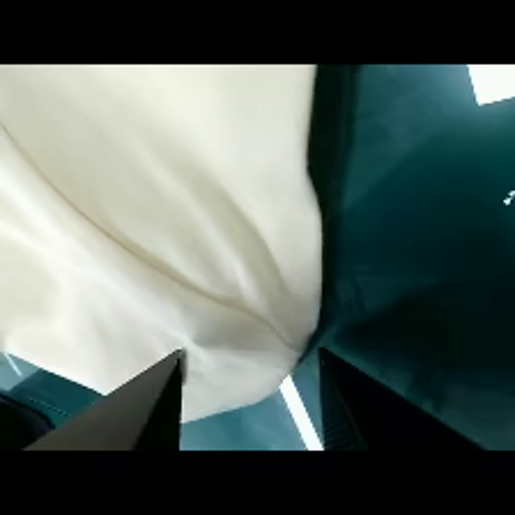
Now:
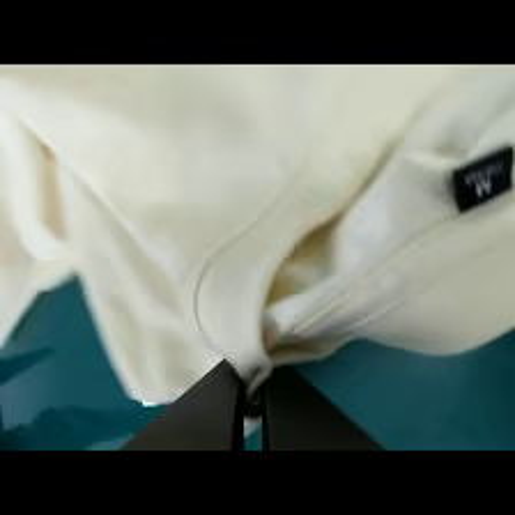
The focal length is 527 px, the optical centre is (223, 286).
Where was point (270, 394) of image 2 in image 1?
on the gripper
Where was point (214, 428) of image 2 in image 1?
on the gripper
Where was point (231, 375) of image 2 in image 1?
on the gripper
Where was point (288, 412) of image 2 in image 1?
on the gripper
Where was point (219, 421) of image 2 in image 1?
on the gripper
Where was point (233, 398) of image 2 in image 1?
on the gripper
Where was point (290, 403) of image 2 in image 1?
on the gripper
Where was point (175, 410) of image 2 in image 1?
on the gripper
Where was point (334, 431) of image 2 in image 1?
on the gripper
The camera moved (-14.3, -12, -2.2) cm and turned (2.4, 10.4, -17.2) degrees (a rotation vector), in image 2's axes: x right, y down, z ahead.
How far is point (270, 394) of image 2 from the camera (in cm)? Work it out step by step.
Match in image 1: it moves with the camera, so can't triangulate
Depth by eye ≈ 13.3 cm
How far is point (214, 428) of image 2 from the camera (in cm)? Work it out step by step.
Match in image 1: it moves with the camera, so can't triangulate
Depth by eye ≈ 11.2 cm
